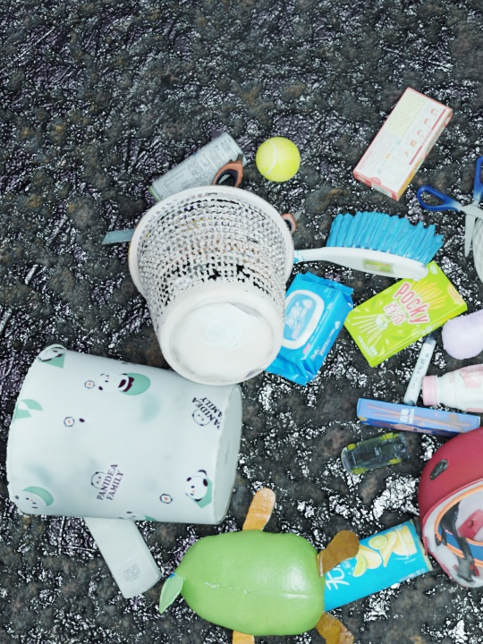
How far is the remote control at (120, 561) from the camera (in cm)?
114.1
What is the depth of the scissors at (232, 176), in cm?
121.1
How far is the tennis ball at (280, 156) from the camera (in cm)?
121.4
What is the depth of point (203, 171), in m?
1.202
